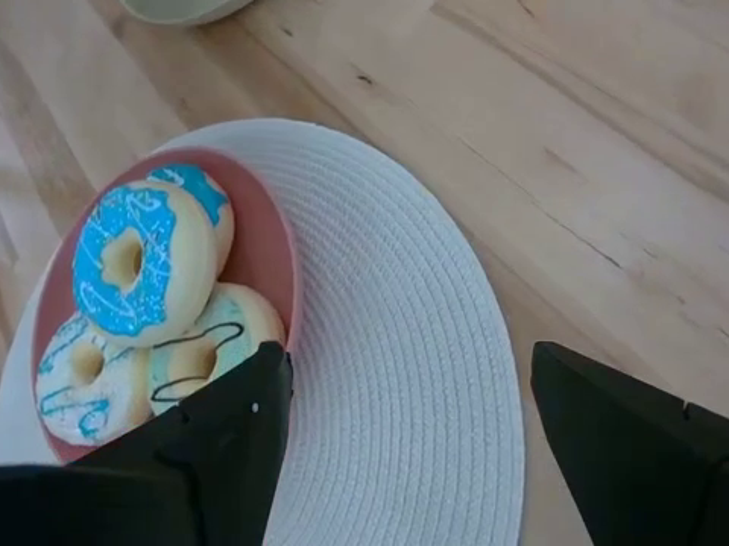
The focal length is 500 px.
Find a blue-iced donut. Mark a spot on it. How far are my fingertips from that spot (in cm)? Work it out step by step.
Where the fingertips would meet: pixel (412, 361), depth ≈ 10.9 cm
Blue-iced donut: pixel (146, 260), depth ≈ 23.0 cm
Forward = object depth - fingertip depth = 23.0 - 10.9 = 12.1 cm
Right of the fingertips ≈ -11.2 cm
Down from the fingertips ≈ -2.7 cm
Total distance = √(forward² + right² + down²) = √(12.1² + (-11.2)² + (-2.7)²) = 16.7 cm
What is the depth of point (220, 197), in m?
0.273
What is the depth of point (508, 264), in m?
0.229
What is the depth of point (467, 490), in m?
0.212
